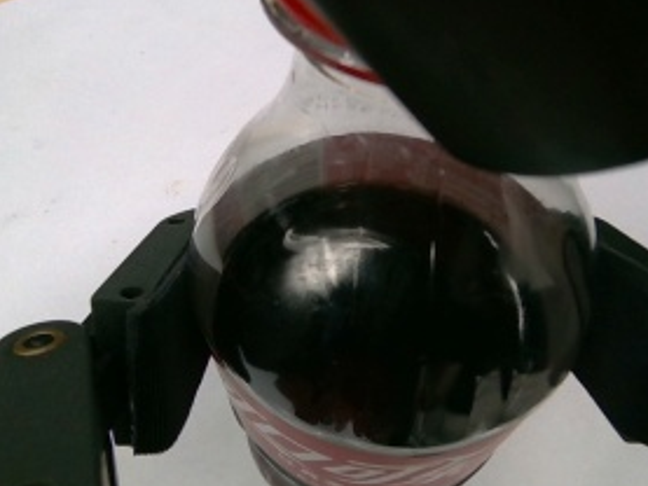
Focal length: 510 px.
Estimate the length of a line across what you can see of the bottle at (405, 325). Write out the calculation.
Real size ≈ 6.1 cm
Edges: (209, 185), (526, 412)
Size in the image = √((526 - 209)² + (412 - 185)²) = 390 px
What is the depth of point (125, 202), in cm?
25.4
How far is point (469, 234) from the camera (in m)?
0.07
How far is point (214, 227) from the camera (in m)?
0.08
